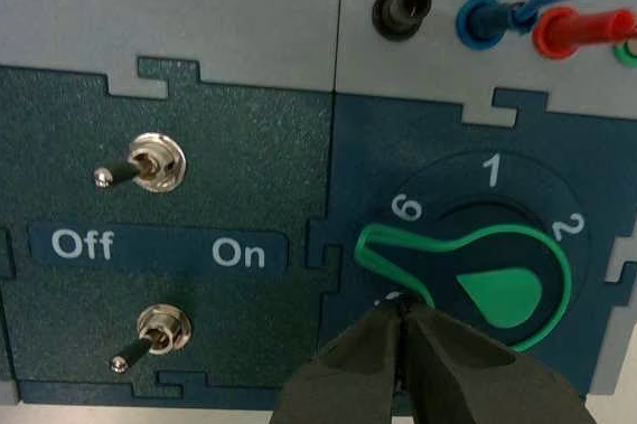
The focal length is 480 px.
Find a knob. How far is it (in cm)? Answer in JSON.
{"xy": [504, 293], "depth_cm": 13.2}
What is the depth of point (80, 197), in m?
0.14
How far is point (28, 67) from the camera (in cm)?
12.6
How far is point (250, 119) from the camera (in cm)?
13.3
